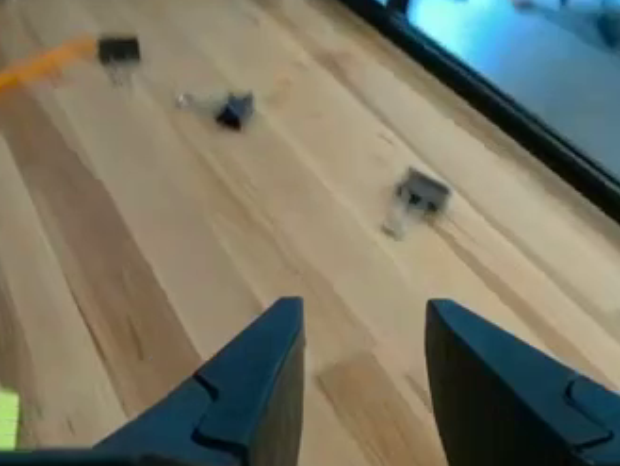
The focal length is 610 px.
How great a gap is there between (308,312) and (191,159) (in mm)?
147

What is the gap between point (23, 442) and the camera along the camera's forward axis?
264mm

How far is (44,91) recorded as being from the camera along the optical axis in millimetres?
449

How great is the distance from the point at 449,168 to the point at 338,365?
20.8cm

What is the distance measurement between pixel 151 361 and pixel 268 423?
0.814 ft

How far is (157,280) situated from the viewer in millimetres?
340

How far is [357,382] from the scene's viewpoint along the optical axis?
0.316 metres

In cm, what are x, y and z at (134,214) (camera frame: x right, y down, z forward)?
(-10.7, -1.2, 37.5)

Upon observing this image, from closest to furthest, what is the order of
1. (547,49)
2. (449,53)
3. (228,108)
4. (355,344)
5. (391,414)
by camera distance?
(391,414), (355,344), (228,108), (449,53), (547,49)

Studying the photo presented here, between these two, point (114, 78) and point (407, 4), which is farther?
point (407, 4)

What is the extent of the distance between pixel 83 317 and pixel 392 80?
35.4 cm

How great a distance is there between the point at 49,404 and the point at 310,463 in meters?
0.120

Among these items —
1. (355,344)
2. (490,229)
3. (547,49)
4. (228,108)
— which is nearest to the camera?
(355,344)

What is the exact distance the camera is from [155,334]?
1.031 feet

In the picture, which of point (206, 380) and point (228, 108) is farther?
point (228, 108)

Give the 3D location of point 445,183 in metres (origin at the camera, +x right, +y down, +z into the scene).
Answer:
(0.100, -0.036, 0.451)

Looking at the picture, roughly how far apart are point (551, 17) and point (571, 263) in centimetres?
319.5

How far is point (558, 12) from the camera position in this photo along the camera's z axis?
3.224m

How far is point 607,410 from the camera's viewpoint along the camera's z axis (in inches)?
2.58

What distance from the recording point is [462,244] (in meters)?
0.407

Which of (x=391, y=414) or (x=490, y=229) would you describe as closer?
(x=391, y=414)

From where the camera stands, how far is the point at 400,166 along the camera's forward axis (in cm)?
45.7

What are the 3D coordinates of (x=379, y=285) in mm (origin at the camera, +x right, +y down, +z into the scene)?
(42, 31, 367)
